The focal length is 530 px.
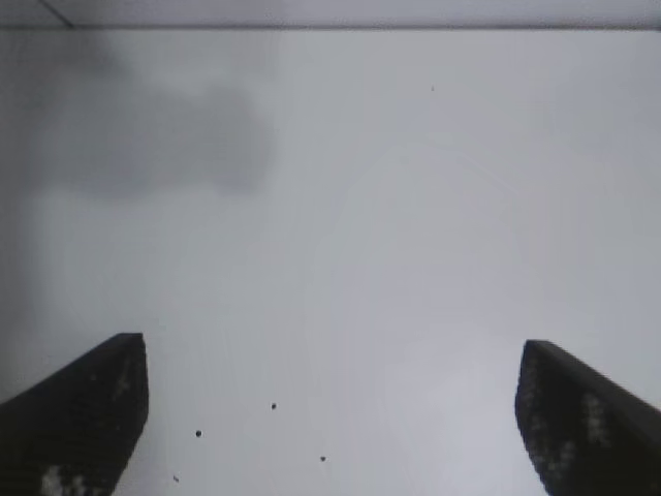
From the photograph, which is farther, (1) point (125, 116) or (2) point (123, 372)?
(1) point (125, 116)

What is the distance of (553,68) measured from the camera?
384 mm

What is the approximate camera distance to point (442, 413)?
343 mm

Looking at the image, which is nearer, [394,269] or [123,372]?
[123,372]

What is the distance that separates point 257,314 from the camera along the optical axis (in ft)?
1.131

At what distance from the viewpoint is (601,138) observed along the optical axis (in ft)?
1.240

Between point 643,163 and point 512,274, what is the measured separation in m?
0.125

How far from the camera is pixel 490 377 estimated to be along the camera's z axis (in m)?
0.348

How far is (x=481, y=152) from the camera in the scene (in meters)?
0.374

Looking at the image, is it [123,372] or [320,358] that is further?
[320,358]

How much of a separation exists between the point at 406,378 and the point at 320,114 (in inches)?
7.51

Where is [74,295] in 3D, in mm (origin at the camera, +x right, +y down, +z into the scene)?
(-166, 37, 337)

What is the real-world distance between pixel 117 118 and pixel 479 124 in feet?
0.834

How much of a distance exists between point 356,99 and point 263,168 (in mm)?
83

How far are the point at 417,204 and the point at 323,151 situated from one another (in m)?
0.075

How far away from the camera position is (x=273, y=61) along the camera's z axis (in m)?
0.378

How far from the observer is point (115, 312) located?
1.108ft

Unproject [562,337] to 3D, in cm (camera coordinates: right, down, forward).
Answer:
(15.1, 6.7, 35.5)

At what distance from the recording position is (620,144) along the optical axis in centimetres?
37.7

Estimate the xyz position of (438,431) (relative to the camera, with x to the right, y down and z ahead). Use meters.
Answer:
(0.066, 0.125, 0.341)

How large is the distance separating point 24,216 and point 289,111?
0.619 feet
